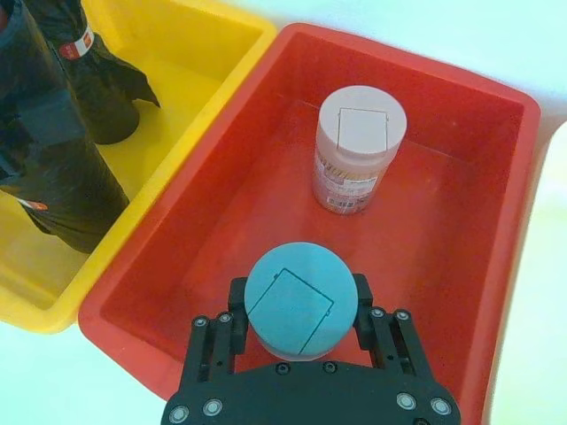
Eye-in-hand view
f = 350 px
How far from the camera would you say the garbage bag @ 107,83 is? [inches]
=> 9.7 inches
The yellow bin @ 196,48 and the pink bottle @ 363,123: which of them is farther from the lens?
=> the yellow bin
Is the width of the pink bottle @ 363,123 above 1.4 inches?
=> yes
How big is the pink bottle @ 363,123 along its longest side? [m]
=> 0.086 metres
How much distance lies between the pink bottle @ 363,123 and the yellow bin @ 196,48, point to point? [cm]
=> 18.4 centimetres
